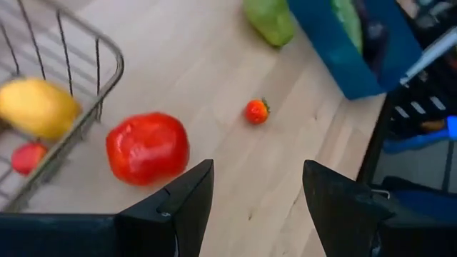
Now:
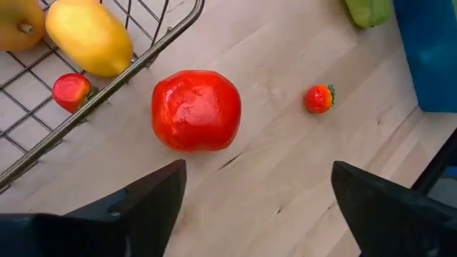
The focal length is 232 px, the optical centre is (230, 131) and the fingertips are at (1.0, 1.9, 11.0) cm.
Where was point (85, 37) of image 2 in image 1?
[34, 109]
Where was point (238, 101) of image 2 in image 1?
[183, 131]
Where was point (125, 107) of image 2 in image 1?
[85, 159]
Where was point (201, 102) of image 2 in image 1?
[150, 140]
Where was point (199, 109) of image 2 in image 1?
[150, 146]
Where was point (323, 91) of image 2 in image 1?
[257, 104]
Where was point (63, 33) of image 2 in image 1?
[13, 109]
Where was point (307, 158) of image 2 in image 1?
[262, 164]
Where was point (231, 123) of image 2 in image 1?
[181, 151]
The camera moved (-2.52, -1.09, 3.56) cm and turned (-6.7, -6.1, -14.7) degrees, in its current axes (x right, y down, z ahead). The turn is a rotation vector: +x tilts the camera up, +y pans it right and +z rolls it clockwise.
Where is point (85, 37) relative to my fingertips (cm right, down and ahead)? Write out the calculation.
In image 1: (34, 109)
Lens distortion: small
Corrected for the turn = (34, 109) rotated by (6.7, 6.1, 14.7) degrees = (82, 40)
Disparity in x = 82 - 85 = -3 px, too small to triangulate
Depth by eye: about 16.5 cm
Right of the camera: about -10.5 cm
Down from the camera: about -6.7 cm
Offset = (right, down, depth) - fingertips = (-10.5, -6.7, 16.5) - (1.0, 1.9, 11.0) = (-11.5, -8.6, 5.5) cm
Would closing now pinch that exact spot? no
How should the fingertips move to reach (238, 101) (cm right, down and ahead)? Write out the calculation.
In image 1: (183, 131)
Lens distortion: small
Corrected for the turn = (183, 131) rotated by (6.7, 6.1, 14.7) degrees = (213, 95)
Disparity in x = 213 - 238 = -25 px
Pixels from centre = 213 - 230 = -17 px
Depth = (focal length * move right - pixels from centre * move ahead) / disparity = (232 * (-2.52) - (-17) * 3.56) / (-25) = (-584.64 - (-60.52)) / (-25) = -524.12 / (-25) = 21.0 cm
Right of the camera = (x - centre x) * depth / focal length = (238 - 230) * 21.0 / 232 = 0.7 cm
Down from the camera = (y - centre y) * depth / focal length = (101 - 131) * 21.0 / 232 = -2.7 cm
Offset = (right, down, depth) - fingertips = (0.7, -2.7, 21.0) - (1.0, 1.9, 11.0) = (-0.3, -4.6, 10.0) cm
Would closing now pinch that exact spot? no
